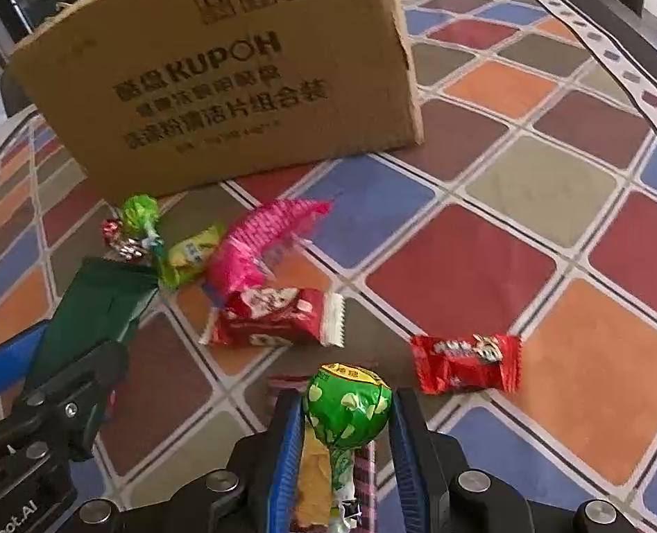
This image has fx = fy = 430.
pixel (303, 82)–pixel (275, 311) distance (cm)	12.1
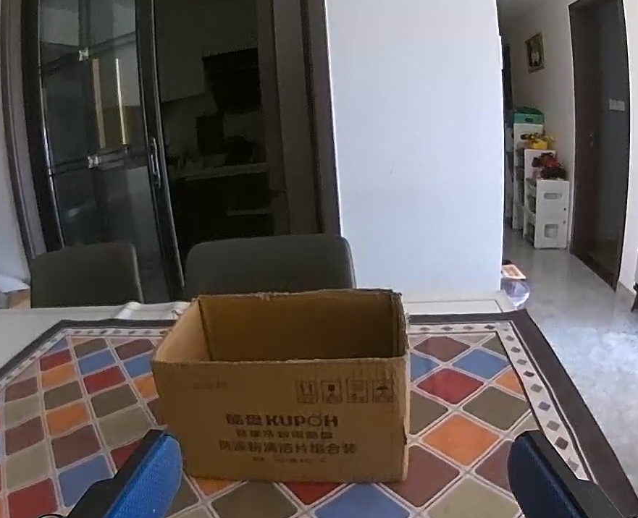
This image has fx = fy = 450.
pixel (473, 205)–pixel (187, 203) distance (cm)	247.1
